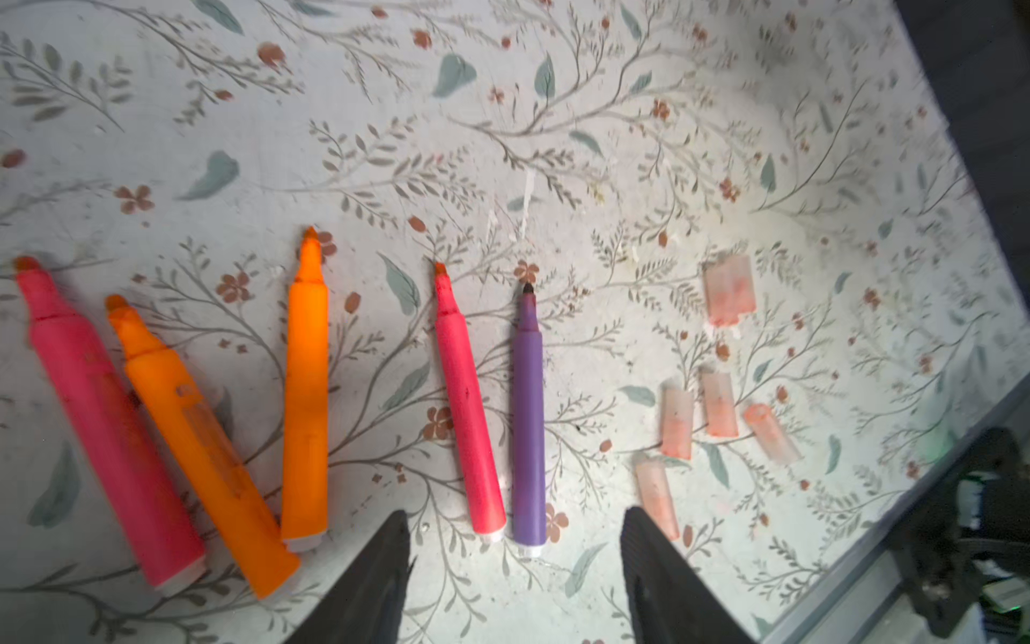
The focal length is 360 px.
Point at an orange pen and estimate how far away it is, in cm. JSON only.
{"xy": [155, 370], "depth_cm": 13.1}
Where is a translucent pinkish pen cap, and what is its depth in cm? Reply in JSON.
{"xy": [759, 419], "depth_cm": 22.7}
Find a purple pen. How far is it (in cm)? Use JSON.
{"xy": [531, 521], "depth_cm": 16.8}
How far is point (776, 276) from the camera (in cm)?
27.0
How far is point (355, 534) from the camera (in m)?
0.154
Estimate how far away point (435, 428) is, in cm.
17.3
